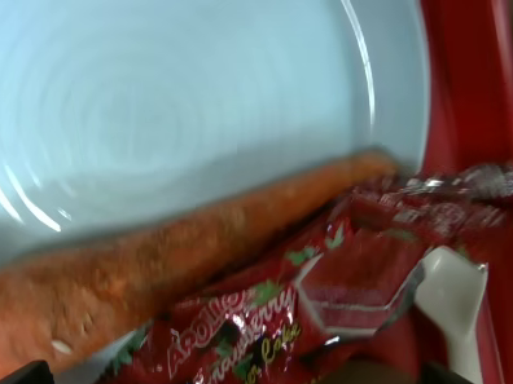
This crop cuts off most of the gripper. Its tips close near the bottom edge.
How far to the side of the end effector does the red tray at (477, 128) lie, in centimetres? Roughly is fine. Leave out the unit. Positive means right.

8

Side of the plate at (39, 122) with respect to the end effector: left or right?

left

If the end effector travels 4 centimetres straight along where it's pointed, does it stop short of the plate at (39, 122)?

yes

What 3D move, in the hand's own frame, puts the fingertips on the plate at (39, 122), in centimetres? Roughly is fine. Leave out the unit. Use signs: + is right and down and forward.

[-6, -4, 7]

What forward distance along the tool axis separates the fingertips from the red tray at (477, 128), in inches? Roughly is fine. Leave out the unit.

3

